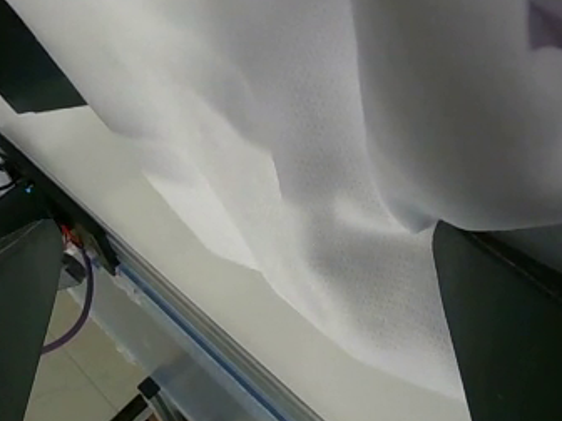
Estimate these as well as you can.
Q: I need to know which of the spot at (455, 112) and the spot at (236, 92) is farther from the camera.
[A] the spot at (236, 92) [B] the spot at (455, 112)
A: A
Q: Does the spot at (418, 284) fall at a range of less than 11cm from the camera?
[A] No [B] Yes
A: A
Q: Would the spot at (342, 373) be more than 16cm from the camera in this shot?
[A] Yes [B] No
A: A
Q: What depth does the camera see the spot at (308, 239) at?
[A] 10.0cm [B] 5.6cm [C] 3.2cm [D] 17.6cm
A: D
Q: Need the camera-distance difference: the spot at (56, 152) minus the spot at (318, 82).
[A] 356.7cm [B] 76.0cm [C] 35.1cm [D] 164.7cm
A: C
